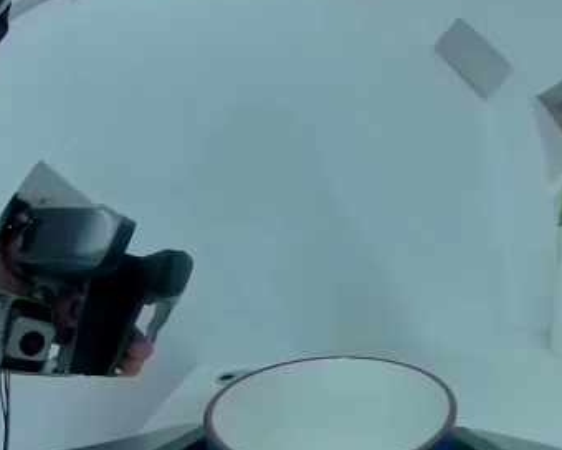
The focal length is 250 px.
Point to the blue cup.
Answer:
(331,444)

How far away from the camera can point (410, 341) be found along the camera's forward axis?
0.442 metres

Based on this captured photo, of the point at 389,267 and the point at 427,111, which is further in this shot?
the point at 427,111

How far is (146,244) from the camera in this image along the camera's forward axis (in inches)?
19.78

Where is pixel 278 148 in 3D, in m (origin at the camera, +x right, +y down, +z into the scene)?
(-0.007, -0.162, 0.542)

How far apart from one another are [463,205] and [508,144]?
0.231m

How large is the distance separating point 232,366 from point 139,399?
0.791 feet

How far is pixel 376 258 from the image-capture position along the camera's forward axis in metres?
0.488

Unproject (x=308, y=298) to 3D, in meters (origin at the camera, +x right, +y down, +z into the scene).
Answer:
(0.052, 0.143, 0.472)

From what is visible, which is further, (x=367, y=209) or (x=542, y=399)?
(x=367, y=209)

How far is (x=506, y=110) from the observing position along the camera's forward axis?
51.4cm

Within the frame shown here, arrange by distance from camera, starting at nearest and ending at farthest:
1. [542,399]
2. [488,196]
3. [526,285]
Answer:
[542,399], [526,285], [488,196]

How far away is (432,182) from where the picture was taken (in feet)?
1.726

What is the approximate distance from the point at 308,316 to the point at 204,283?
0.216 meters

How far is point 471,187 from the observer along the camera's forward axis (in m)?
0.525

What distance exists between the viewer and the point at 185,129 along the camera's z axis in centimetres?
55.6

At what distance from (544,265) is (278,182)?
62.3 cm

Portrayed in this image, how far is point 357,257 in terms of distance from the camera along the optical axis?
0.489 m
